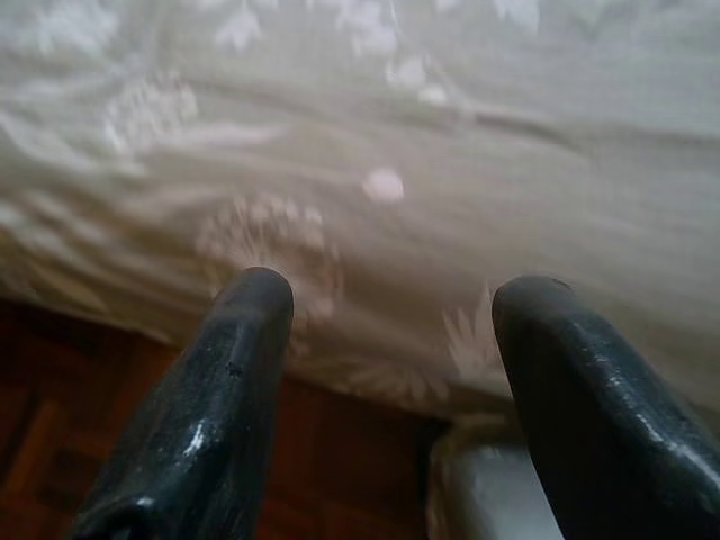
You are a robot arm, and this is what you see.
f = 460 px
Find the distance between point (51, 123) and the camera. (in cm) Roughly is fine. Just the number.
27
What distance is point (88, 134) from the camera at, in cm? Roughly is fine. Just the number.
26
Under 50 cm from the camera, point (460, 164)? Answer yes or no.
yes
